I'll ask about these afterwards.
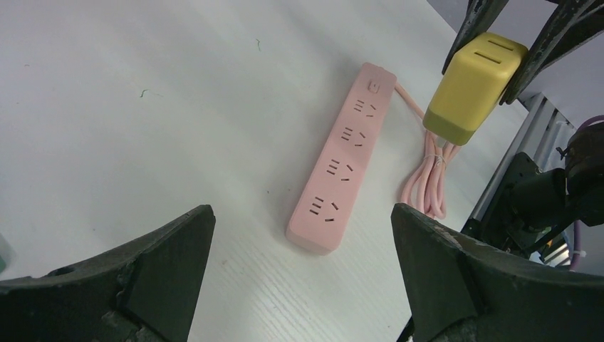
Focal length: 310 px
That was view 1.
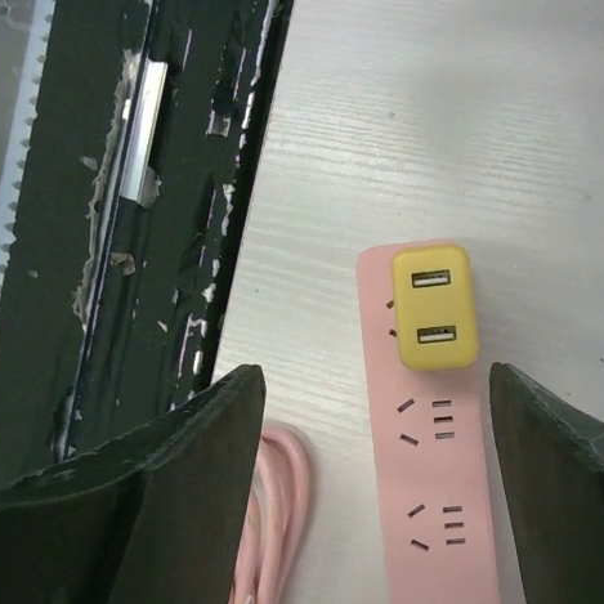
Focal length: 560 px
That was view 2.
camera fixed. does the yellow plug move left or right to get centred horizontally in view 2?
Left.
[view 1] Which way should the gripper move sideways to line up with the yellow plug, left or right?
Right.
